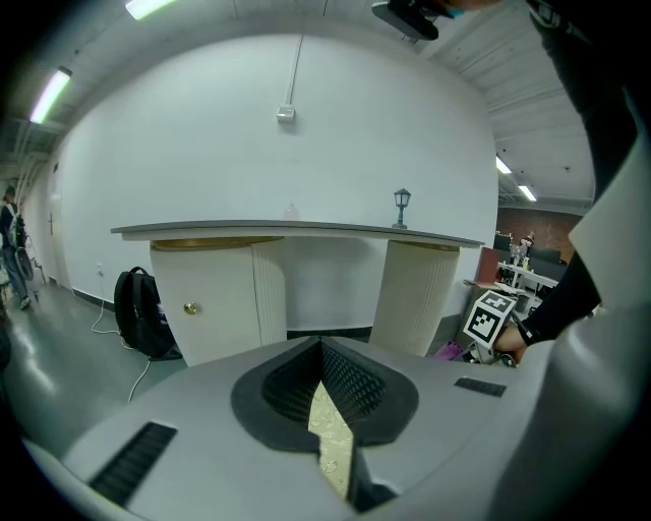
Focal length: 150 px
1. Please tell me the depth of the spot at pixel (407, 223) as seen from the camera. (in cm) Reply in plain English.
The range from the camera to the spot at pixel (407, 223) is 84.8 centimeters.
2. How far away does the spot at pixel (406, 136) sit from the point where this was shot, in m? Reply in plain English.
Seen from the camera, the spot at pixel (406, 136) lies at a depth of 0.718 meters.
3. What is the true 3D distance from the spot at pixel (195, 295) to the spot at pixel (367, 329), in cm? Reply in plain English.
Measured in 3D, the distance from the spot at pixel (195, 295) to the spot at pixel (367, 329) is 101.6 centimeters.
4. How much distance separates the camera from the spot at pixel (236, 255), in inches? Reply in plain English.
From the viewpoint of this photo, the spot at pixel (236, 255) is 11.0 inches away.
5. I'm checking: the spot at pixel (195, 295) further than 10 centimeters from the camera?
yes
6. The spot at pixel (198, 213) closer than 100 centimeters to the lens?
yes
